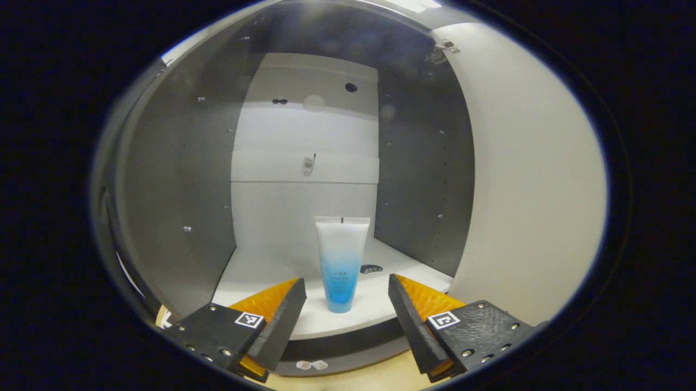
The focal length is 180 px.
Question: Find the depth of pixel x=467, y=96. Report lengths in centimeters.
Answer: 17.7 centimeters

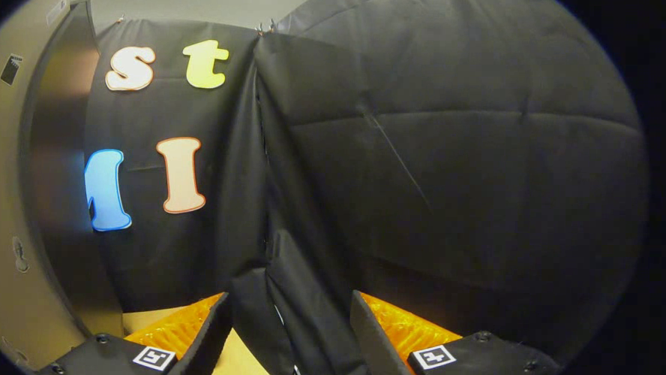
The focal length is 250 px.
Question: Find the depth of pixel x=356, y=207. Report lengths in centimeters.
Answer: 61.0 centimeters

